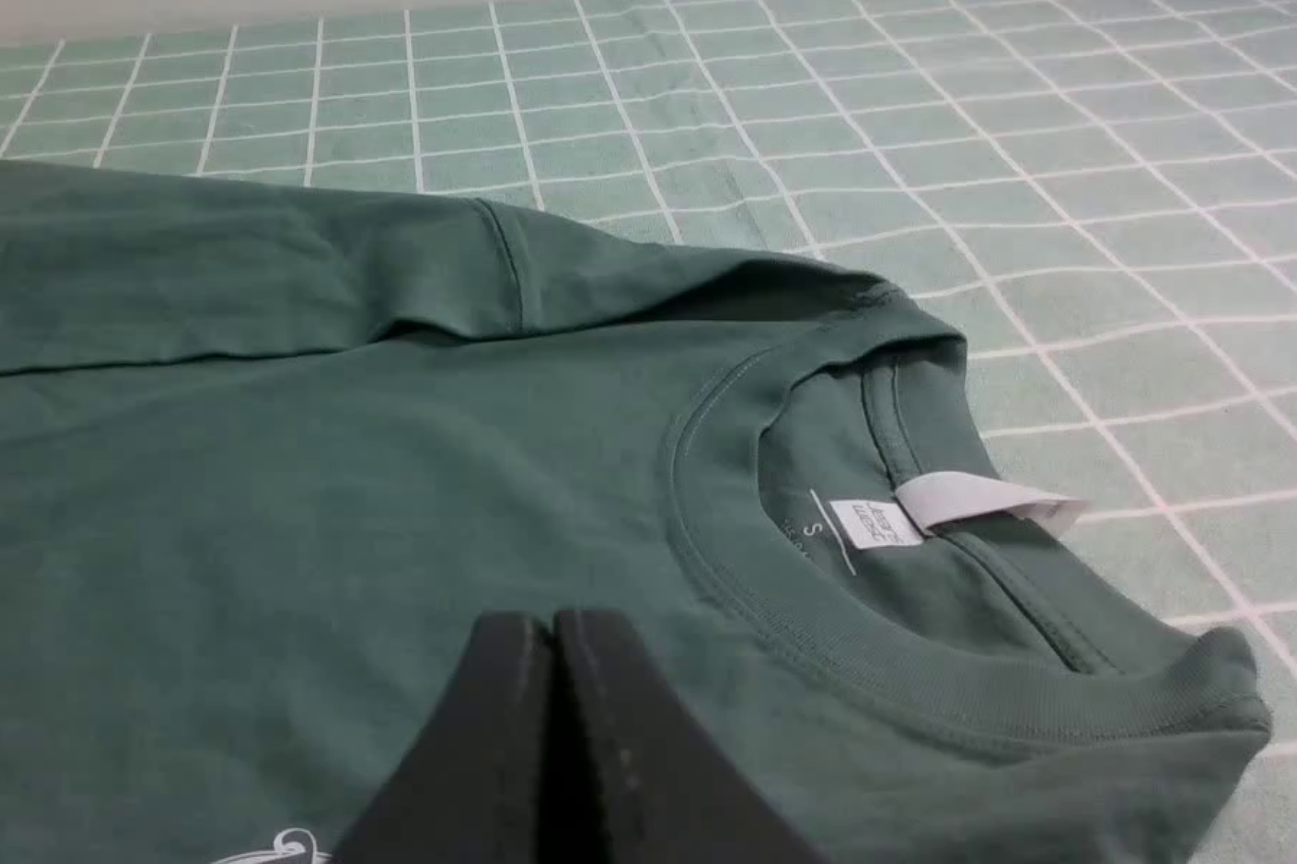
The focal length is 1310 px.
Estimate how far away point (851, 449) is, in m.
0.380
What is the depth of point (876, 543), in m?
0.344
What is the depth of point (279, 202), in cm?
51.2
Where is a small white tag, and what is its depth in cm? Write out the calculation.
Position in the image: (947, 494)
Edge pixels: (896, 498), (1083, 508)
Apparent span = sqrt((1083 - 896)^2 + (508 - 498)^2) = 187 px
Real span ≈ 4.8 cm
Depth = focal length * real span / apparent span = 1310 * 4.8 / 187 = 33.6 cm
